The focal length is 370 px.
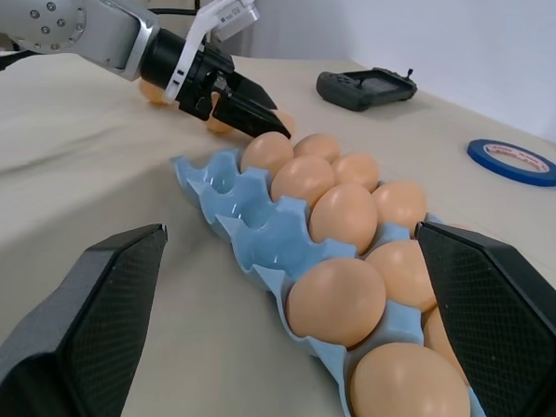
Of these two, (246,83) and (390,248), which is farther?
(246,83)

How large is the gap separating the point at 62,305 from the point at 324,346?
0.395 feet

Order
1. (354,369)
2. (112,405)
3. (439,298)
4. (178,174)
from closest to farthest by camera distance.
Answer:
(112,405), (439,298), (354,369), (178,174)

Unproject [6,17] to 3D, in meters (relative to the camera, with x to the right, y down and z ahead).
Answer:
(-0.184, -0.130, 0.244)

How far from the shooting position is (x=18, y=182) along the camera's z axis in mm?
276

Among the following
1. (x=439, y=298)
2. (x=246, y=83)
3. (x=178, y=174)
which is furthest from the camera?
(x=246, y=83)

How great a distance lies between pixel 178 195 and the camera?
29.6 centimetres

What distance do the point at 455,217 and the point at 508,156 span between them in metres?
0.232

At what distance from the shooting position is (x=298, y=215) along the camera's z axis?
0.234 meters

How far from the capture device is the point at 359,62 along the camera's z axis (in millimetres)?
913

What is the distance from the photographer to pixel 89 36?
0.281 m

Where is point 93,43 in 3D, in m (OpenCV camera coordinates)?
(-0.145, -0.130, 0.285)

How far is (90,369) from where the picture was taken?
6.1 cm

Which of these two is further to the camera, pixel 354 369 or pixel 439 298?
pixel 354 369

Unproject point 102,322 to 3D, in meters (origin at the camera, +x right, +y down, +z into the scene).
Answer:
(-0.031, 0.020, 0.065)

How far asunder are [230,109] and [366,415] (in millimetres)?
266

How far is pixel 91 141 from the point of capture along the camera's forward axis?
1.135 feet

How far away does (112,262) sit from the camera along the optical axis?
71mm

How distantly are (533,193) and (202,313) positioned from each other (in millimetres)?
408

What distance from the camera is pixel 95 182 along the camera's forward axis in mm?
290

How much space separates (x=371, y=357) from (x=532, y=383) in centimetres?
10.7

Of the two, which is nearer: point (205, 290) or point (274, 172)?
point (205, 290)

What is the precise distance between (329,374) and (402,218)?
0.117 meters
